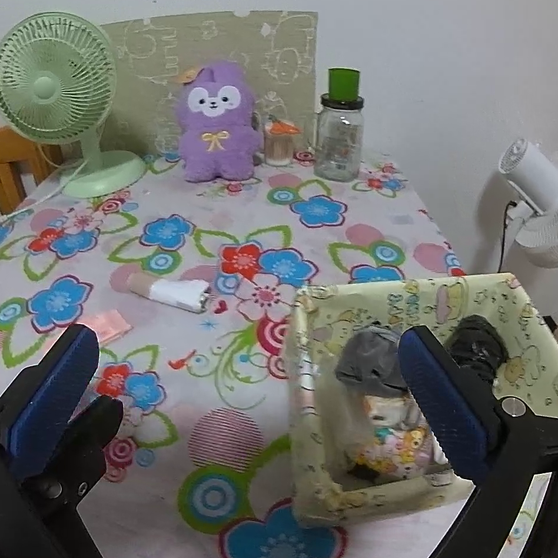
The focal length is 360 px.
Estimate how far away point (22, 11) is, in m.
0.565
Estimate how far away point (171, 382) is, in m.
0.298
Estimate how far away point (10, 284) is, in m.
0.405
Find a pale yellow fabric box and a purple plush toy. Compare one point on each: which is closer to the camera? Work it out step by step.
Pale yellow fabric box: at (316, 420), depth ≈ 17.0 cm
Purple plush toy: at (216, 129), depth ≈ 59.1 cm
Comparison: 17.0 < 59.1
Closer to the camera: pale yellow fabric box
